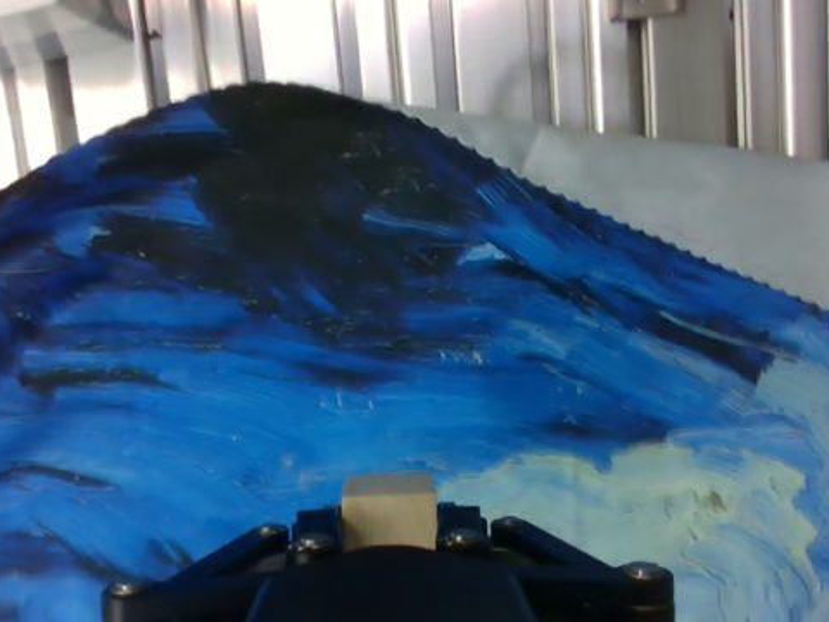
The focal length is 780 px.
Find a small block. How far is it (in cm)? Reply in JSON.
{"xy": [389, 507], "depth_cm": 14.1}
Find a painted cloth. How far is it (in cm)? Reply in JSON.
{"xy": [277, 346], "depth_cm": 33.9}
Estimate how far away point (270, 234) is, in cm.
33.1
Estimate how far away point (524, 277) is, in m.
0.34
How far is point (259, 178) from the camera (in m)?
0.33
